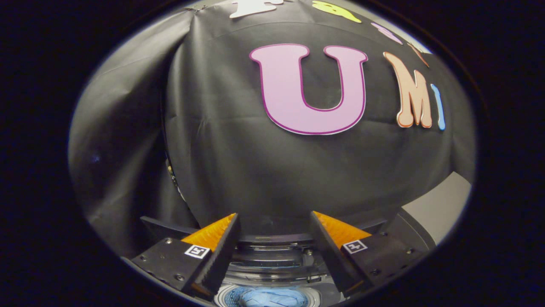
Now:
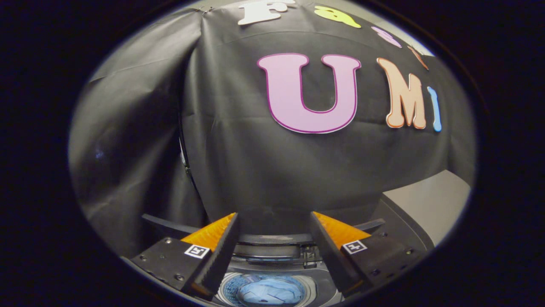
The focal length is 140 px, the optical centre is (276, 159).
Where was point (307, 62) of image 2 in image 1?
[307, 54]
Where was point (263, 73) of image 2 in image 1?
[257, 66]
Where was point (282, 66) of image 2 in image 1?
[279, 58]
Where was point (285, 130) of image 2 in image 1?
[282, 131]
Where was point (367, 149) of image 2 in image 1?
[374, 151]
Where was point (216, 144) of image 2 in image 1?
[204, 148]
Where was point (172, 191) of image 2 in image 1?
[161, 202]
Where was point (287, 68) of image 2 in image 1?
[285, 60]
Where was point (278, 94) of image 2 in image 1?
[274, 90]
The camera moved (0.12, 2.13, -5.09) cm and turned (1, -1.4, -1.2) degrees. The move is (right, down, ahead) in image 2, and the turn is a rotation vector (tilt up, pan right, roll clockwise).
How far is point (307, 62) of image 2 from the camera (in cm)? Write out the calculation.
Same point in image 1: (307, 54)
Lens distortion: too large to triangulate
Depth by eye ≈ 28.8 cm
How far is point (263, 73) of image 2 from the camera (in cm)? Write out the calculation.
Same point in image 1: (257, 66)
Lens distortion: too large to triangulate
Depth by eye ≈ 31.6 cm
